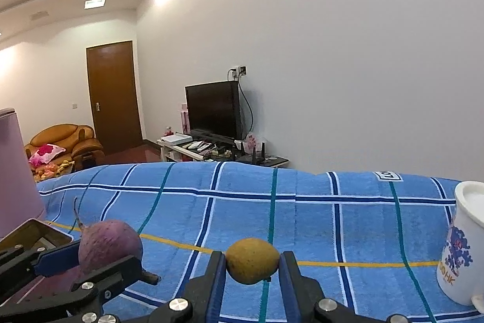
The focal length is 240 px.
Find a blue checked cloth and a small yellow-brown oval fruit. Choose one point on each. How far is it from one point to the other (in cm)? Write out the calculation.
Blue checked cloth: pixel (337, 221), depth ≈ 25.9 cm
Small yellow-brown oval fruit: pixel (250, 258), depth ≈ 12.0 cm
Gap across the image ≈ 9.8 cm
Depth gap = 25.9 - 12.0 = 13.9 cm
Total distance = √(gap across the image² + depth gap²) = √(9.8² + 13.9²) = 17.0 cm
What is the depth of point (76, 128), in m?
2.997
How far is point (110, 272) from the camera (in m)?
0.120
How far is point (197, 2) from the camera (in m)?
1.752
